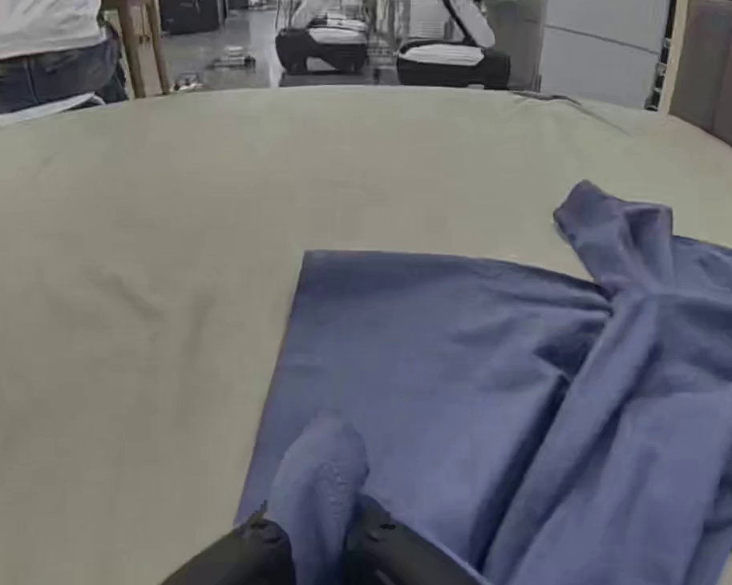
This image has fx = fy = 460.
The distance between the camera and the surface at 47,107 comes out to 91.3 cm.
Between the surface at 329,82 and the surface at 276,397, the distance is 320.4 cm.
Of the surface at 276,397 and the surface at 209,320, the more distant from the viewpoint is the surface at 209,320.
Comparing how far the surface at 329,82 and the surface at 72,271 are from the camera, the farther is the surface at 329,82.
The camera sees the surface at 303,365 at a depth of 23.7 cm.
